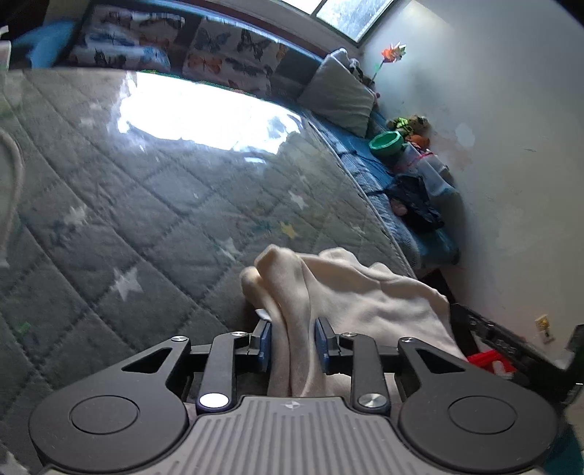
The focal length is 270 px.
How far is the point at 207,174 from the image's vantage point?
0.863ft

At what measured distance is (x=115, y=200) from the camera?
185 millimetres

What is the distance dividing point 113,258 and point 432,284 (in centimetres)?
201.1

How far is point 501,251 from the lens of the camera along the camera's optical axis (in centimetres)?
138.5

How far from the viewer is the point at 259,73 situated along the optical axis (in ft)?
4.75

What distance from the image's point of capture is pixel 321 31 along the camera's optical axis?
197.4 centimetres

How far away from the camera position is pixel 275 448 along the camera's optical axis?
0.154ft

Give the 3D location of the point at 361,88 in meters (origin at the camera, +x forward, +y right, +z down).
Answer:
(1.793, 0.537, -1.324)

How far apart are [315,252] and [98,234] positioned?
0.668 ft

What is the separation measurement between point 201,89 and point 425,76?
224.1cm

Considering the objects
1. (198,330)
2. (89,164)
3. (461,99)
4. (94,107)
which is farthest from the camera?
(461,99)

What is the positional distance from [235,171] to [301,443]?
28.7 cm

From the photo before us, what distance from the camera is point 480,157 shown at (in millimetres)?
1474

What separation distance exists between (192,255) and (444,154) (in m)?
2.09

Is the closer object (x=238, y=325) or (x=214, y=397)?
(x=214, y=397)

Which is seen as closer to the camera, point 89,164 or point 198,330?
point 198,330

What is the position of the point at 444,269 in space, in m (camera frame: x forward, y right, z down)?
(1.736, 1.086, 0.093)

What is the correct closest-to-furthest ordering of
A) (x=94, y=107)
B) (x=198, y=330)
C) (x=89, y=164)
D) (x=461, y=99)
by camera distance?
1. (x=198, y=330)
2. (x=89, y=164)
3. (x=94, y=107)
4. (x=461, y=99)

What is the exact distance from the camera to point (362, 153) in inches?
66.41

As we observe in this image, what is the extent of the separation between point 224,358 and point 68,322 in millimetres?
119

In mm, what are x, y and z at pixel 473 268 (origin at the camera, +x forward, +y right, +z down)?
(1548, 1228, 81)

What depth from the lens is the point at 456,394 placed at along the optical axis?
0.184 ft

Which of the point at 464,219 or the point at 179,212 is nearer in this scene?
the point at 179,212
